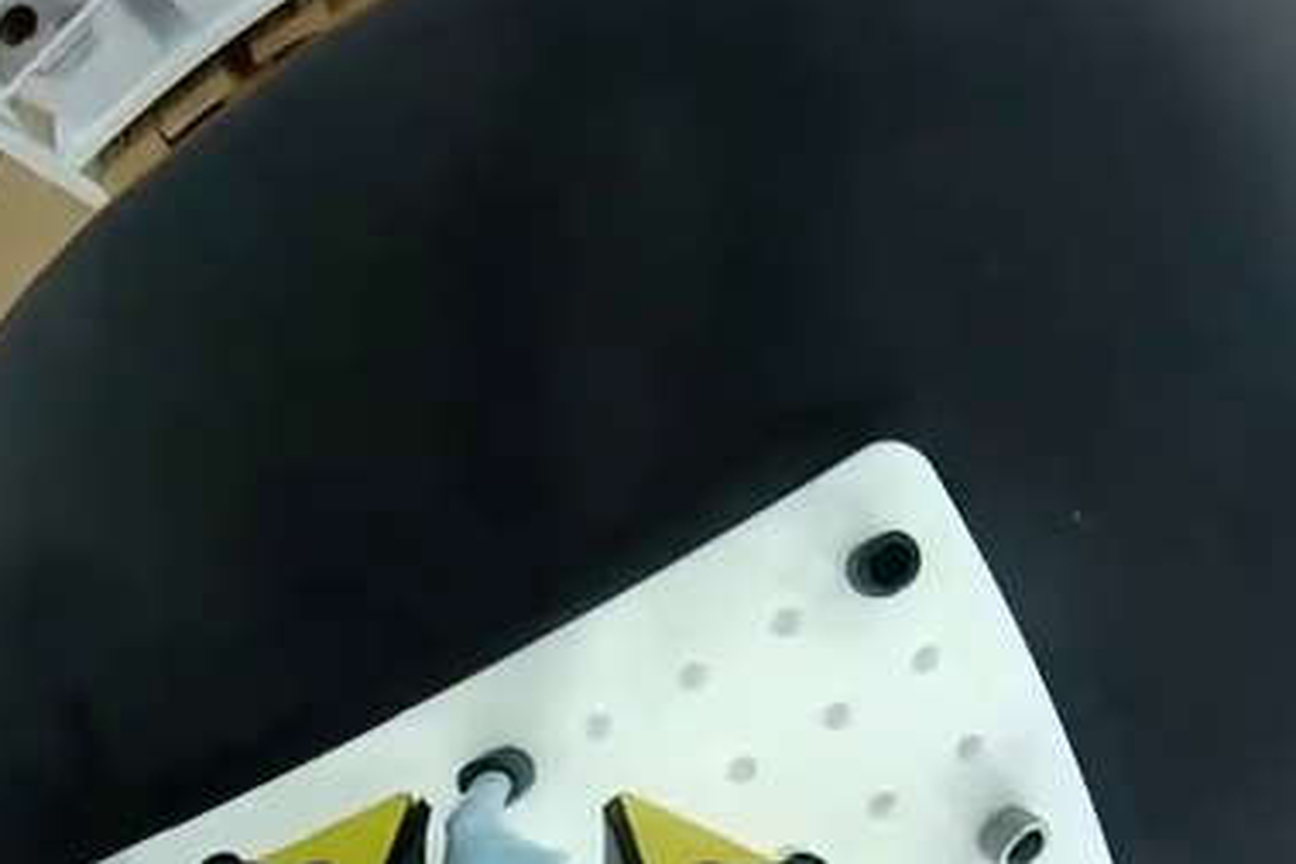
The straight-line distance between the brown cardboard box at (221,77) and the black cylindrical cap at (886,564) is 156.5 centimetres.
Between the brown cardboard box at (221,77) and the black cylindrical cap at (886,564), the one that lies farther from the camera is the brown cardboard box.
